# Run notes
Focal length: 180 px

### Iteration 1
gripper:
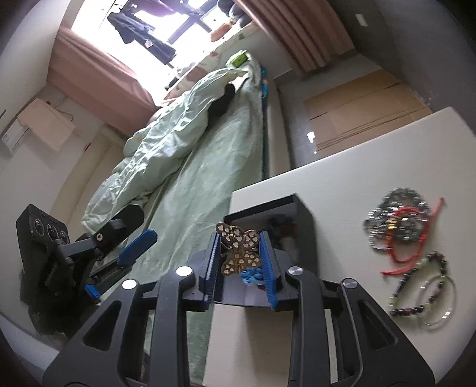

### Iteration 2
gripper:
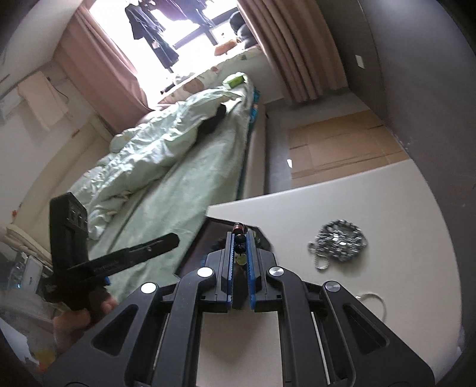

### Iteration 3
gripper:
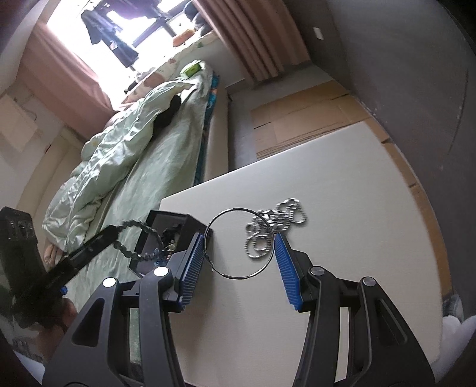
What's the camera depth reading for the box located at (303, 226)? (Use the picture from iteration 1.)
0.179 meters.

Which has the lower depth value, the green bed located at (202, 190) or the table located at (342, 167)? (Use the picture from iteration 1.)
The table.

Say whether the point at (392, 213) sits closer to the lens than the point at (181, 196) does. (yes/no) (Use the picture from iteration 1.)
Yes.

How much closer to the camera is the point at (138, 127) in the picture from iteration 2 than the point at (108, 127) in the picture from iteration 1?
0.651 meters.

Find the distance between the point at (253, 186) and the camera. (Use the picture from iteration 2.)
0.733 meters.

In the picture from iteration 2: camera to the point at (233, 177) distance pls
0.590 meters.

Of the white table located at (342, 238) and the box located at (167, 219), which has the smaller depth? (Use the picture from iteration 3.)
The white table.

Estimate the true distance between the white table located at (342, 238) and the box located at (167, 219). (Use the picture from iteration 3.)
0.272 meters.

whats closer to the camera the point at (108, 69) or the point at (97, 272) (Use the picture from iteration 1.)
The point at (97, 272).

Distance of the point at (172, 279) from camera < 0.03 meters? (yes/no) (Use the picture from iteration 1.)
No.

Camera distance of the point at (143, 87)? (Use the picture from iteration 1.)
1.448 meters.

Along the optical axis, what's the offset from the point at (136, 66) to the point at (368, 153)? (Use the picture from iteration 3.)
-1.700 meters.

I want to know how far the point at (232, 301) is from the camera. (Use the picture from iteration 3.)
0.203 meters.

